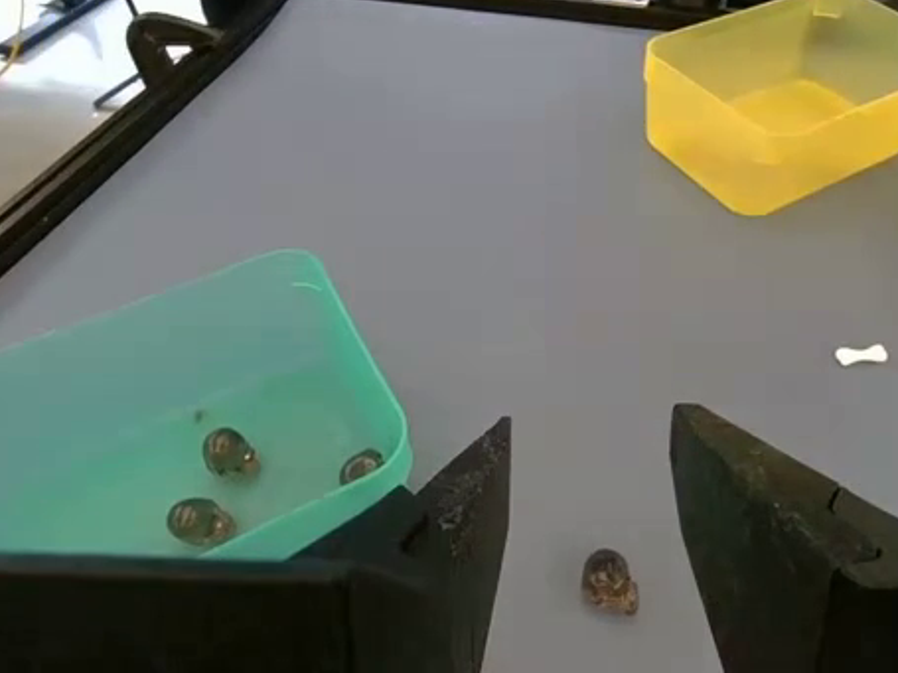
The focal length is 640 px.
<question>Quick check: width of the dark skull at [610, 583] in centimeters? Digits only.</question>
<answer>2.1</answer>
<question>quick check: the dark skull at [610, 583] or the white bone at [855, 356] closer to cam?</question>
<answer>dark skull</answer>
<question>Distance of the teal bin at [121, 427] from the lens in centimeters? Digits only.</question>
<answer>29.8</answer>
